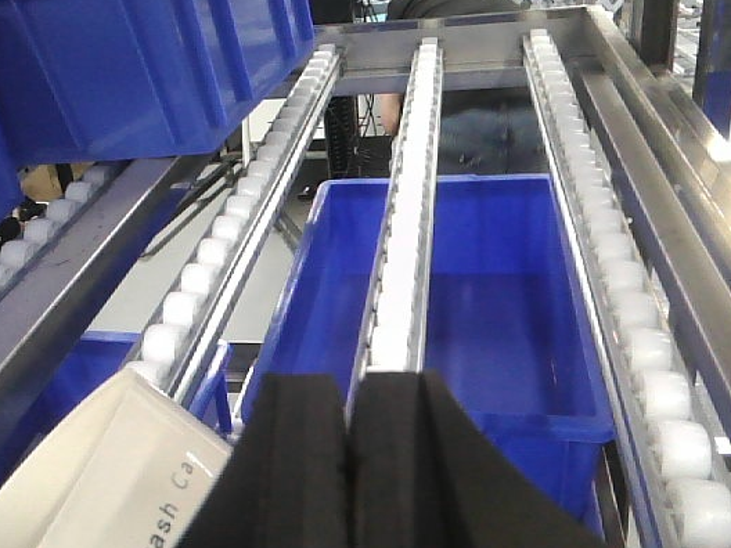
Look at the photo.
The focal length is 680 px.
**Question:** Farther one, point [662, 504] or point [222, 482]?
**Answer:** Point [662, 504].

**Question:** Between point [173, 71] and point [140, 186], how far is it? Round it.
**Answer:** 10 centimeters.

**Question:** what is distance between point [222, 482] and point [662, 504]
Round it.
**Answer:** 29 centimeters.

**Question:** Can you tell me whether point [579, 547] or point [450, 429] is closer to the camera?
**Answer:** Point [579, 547].

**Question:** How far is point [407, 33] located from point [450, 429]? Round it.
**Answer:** 90 centimeters.

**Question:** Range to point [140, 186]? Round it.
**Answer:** 58 centimeters.

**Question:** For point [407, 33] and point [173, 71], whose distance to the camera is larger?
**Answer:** Point [407, 33].

